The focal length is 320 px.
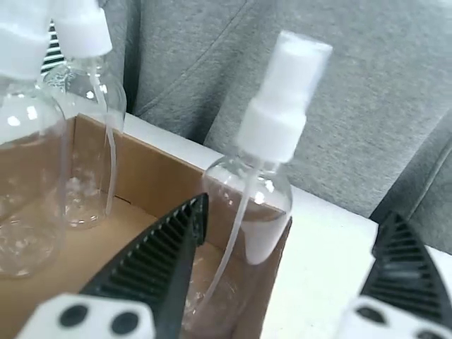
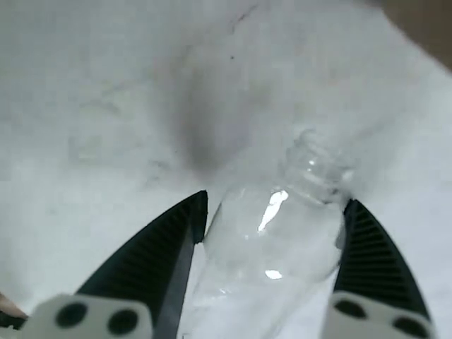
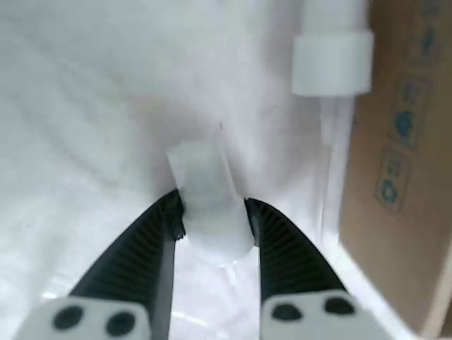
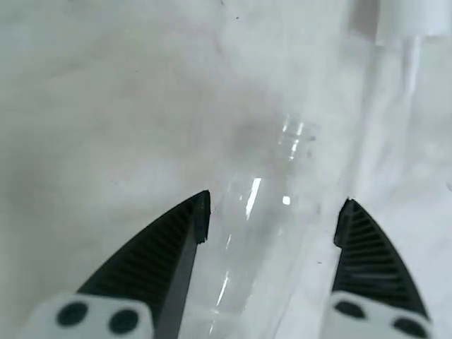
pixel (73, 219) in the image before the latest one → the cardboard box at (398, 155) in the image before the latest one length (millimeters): 115
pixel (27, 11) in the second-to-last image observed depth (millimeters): 94
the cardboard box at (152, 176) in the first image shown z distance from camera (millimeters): 206
